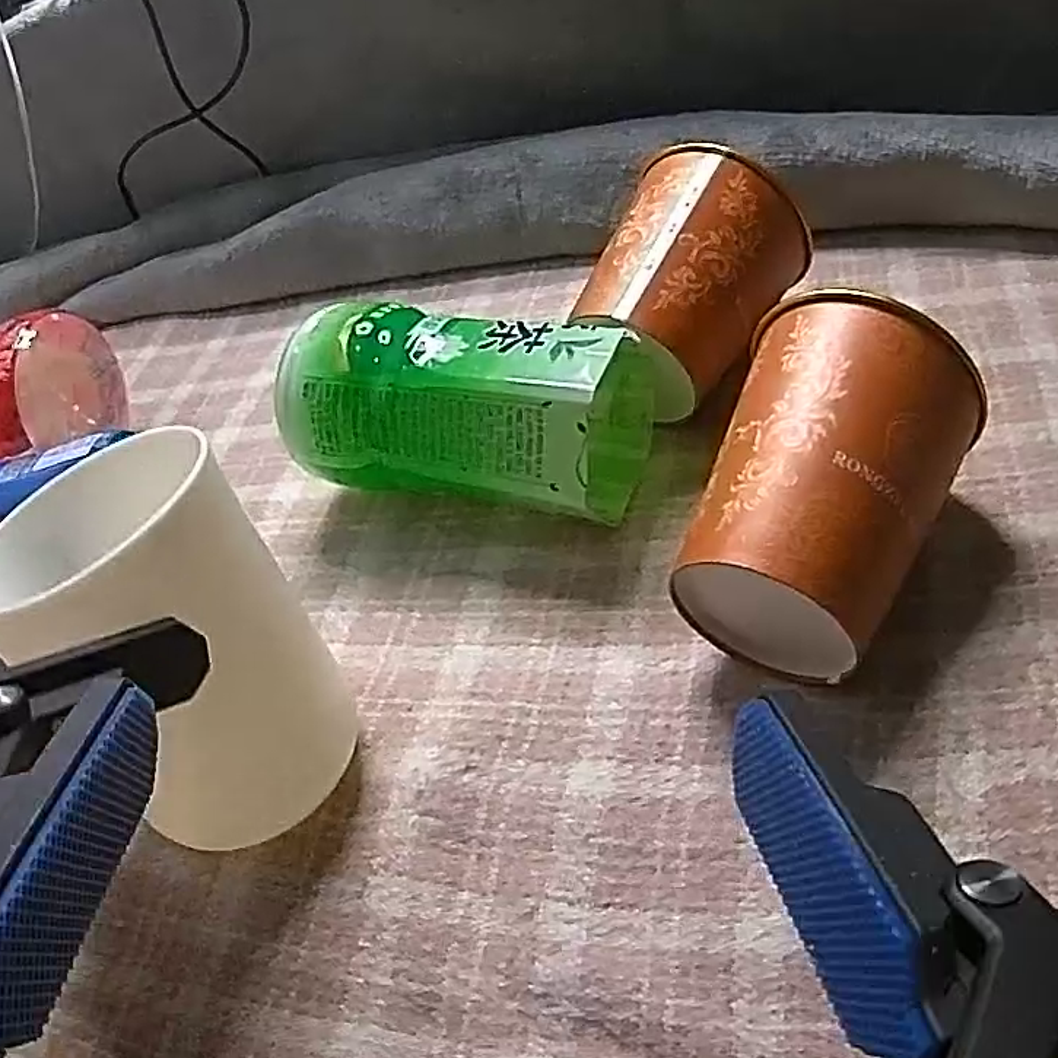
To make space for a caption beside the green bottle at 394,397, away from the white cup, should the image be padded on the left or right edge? right
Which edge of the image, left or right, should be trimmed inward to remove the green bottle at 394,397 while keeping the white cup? right
